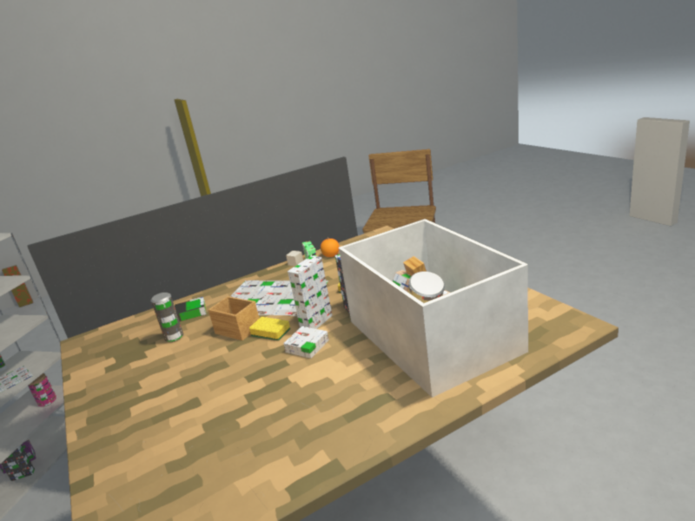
Input: From the camera, how far is the box near (306, 341)?
(A) 2.38 m
(B) 1.29 m
Output: B
Input: Please tell me the depth of the can near (426, 286) as seen from the camera.
(A) 0.61 m
(B) 1.22 m
(C) 0.30 m
(D) 0.15 m
Output: B
Input: Let me know the depth of the sponge near (269, 328).
(A) 2.88 m
(B) 1.37 m
Output: B
Input: Does the spot at (373, 360) appear deeper in the image than the spot at (252, 207)?
(A) Yes
(B) No
Output: B
Input: What's the distance from my viewpoint to the spot at (429, 259)?
(A) 0.30 m
(B) 0.14 m
(C) 1.43 m
(D) 0.66 m
Output: C
